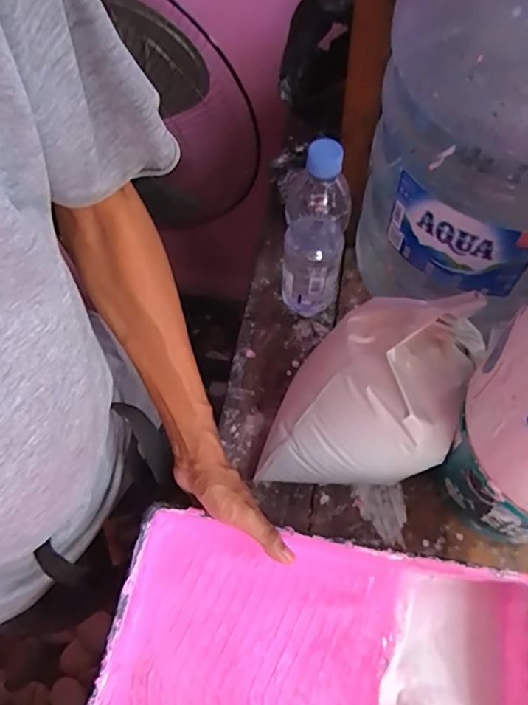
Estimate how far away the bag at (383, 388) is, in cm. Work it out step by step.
Edges: (254, 481), (485, 298)
Actual span ≈ 29.8 cm
Span in pixels = √((485 − 254)² + (481 − 298)²) = 295 px
Focal length ≈ 510 px
Depth = focal length × actual span / span in pixels = 510 × 29.8 / 295 = 51.5 cm
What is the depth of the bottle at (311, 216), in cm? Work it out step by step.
Edges: (320, 138), (312, 316)
Actual span ≈ 19.9 cm
Span in pixels = √((320 − 312)² + (316 − 138)²) = 178 px
Depth = focal length × actual span / span in pixels = 510 × 19.9 / 178 = 57.0 cm
